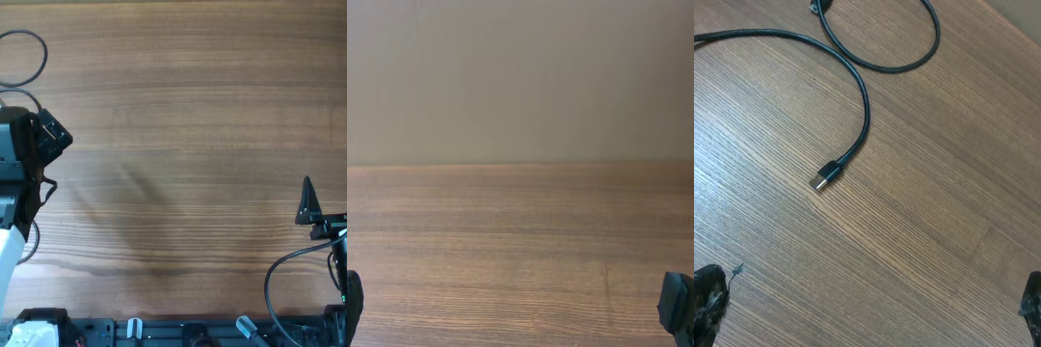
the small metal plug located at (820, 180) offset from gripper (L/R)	left 2.1 inches
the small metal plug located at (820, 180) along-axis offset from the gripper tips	7.2 inches
